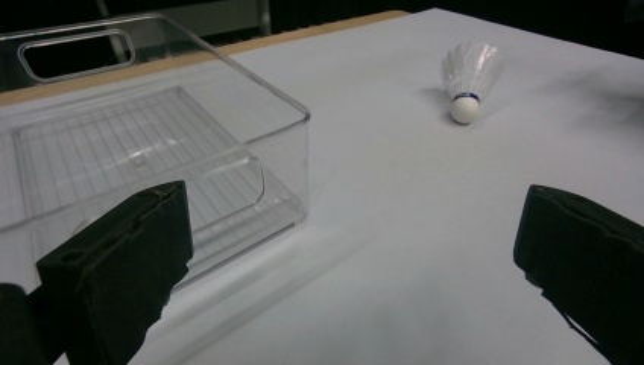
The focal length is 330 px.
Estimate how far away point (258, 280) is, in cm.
18.7
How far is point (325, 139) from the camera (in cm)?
29.2
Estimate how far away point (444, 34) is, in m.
0.514
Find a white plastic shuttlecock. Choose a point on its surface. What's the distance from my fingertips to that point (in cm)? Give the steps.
Where the fingertips would meet: pixel (350, 204), depth ≈ 11.4 cm
White plastic shuttlecock: pixel (473, 63), depth ≈ 32.3 cm
Ahead = object depth − fingertip depth = 32.3 − 11.4 = 20.9 cm
Right of the fingertips ≈ 13.9 cm
Down from the fingertips ≈ -12.5 cm
Straight-line distance = √(ahead² + right² + down²) = √(20.9² + 13.9² + (-12.5)²) = 28.0 cm
